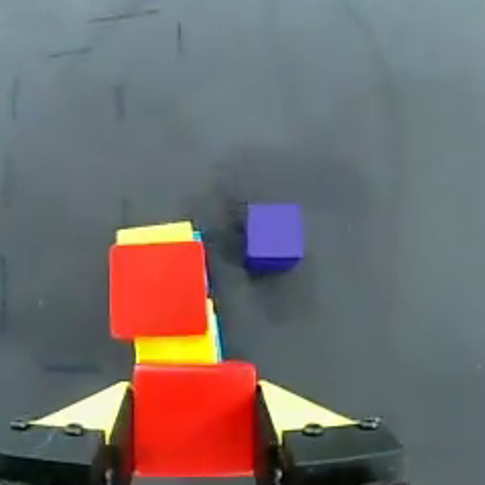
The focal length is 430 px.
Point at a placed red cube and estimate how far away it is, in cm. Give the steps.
Pixel: (159, 289)
Edge pixels: (110, 290), (208, 290)
Size in pixels = 208 - 110 = 98 px
True size ≈ 3.0 cm
Depth = focal length · true size / size in pixels = 430 · 3.0 / 98 = 13.2 cm
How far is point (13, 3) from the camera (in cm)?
33.8
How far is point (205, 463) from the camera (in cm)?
9.7
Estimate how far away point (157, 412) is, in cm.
10.0
